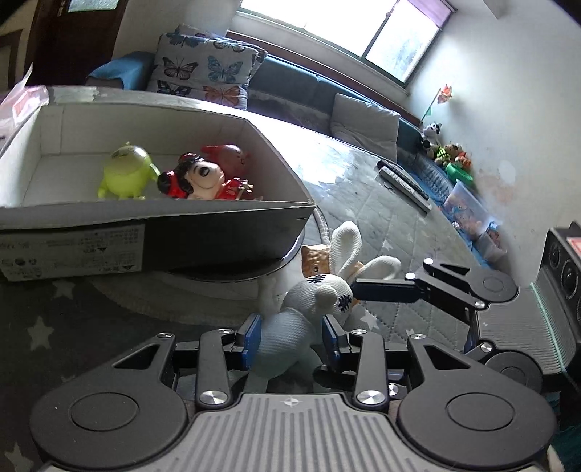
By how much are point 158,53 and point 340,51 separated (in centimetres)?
174.3

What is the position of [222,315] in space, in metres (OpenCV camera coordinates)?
(-0.055, 0.047, 0.202)

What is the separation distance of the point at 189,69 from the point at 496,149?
2.32 m

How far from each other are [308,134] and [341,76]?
1.93 metres

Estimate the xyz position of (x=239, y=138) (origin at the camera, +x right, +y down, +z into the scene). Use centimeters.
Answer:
(-7.3, -15.9, 34.0)

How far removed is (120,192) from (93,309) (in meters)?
0.11

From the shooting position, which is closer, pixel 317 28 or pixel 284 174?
pixel 284 174

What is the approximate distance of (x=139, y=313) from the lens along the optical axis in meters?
0.17

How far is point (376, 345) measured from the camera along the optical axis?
92mm

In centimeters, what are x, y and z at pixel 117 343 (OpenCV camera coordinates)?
(-11.9, 6.0, 14.7)

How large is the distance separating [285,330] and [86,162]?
0.950ft

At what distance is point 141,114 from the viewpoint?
0.25 m

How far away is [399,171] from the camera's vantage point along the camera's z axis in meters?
0.72

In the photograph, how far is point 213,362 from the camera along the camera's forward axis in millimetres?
76

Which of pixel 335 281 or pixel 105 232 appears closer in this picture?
pixel 105 232

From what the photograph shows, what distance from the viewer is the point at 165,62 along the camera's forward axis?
1.11 metres

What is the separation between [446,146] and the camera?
2.01 m

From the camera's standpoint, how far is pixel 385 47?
2.17m

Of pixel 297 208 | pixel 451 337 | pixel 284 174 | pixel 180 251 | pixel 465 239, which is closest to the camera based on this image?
pixel 180 251

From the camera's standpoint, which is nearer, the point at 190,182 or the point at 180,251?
the point at 180,251

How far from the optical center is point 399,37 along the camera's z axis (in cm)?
206.9

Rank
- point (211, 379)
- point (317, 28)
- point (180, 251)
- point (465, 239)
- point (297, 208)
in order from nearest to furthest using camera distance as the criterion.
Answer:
1. point (211, 379)
2. point (180, 251)
3. point (297, 208)
4. point (465, 239)
5. point (317, 28)

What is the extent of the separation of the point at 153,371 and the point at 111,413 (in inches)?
0.79
